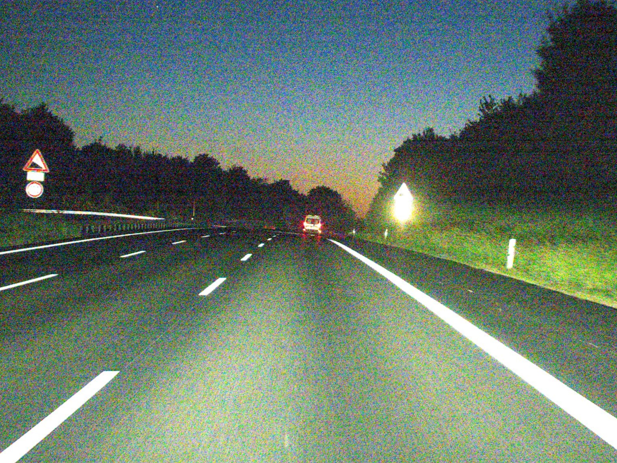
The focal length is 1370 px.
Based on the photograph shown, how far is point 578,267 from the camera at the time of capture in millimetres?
30587

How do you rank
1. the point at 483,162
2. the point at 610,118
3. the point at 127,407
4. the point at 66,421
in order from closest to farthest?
the point at 66,421, the point at 127,407, the point at 610,118, the point at 483,162

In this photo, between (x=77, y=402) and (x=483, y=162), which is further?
(x=483, y=162)

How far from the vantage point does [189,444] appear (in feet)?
29.4

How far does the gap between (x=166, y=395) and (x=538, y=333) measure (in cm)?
720

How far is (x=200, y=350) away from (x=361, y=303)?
25.8 feet

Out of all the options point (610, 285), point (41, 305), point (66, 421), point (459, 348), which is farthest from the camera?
point (610, 285)

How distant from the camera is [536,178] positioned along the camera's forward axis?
182 feet

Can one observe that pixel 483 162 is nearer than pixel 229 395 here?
No

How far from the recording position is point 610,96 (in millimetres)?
50757

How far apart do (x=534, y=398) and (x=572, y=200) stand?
121 ft

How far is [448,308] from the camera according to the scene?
843 inches

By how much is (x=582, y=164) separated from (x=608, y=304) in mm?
25736

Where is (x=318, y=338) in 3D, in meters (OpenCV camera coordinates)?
(0.12, 1.27, 16.36)

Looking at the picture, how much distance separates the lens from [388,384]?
12022mm

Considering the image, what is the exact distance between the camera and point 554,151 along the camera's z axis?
178 feet

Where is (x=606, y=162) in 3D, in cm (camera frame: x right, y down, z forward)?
(927, -211, 4250)

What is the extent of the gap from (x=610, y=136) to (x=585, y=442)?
123ft

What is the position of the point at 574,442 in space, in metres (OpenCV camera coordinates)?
(1.76, 1.39, 9.05)

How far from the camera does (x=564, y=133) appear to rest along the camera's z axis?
55.0 m

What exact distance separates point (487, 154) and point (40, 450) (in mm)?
72501

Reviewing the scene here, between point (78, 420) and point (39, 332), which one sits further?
point (39, 332)

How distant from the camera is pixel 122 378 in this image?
1221 cm
